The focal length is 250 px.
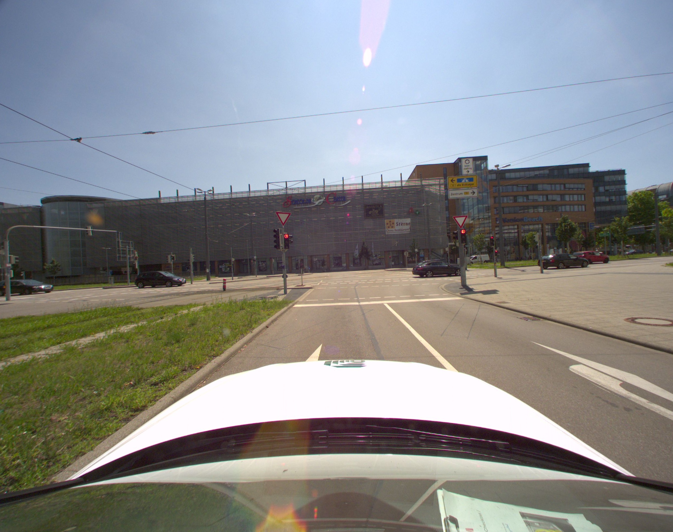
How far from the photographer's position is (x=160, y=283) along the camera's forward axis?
940 inches

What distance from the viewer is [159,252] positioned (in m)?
71.8

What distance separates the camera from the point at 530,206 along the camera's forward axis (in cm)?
7306

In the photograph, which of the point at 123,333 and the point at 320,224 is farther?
the point at 320,224

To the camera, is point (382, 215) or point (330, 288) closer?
point (330, 288)

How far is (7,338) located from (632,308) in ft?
50.5

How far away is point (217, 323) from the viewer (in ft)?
21.2

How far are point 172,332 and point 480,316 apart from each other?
779 cm

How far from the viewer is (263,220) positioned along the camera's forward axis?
70.3m

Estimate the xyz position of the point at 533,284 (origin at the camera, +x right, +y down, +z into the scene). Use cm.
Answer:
(941, 95, 1233)

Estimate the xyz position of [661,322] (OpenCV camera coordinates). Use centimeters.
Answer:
(648, 116, 509)

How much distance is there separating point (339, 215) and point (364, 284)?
56.0 m

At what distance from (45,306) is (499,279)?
26.3 m

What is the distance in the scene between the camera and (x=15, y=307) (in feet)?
43.5

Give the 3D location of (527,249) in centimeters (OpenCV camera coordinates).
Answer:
(4682, -378, 6322)

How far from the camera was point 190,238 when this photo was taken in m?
71.5

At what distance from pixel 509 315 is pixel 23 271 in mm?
103110

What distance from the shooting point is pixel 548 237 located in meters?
73.5

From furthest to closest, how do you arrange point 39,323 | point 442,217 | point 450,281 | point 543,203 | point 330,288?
point 543,203
point 442,217
point 450,281
point 330,288
point 39,323

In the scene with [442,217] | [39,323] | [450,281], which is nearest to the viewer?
[39,323]

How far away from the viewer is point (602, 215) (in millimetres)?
79709

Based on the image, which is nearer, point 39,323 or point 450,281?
point 39,323

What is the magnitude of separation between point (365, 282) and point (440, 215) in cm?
5635
